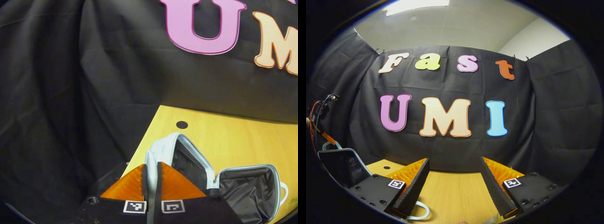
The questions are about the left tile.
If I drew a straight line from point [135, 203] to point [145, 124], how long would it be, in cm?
approximately 70.5 centimeters
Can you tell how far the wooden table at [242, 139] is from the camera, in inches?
approximately 18.0 inches
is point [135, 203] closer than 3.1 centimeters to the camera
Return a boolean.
false
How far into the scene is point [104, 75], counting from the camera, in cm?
approximately 60.8 centimeters
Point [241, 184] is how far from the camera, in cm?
approximately 29.3 centimeters
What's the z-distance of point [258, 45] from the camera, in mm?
approximately 325 millimeters
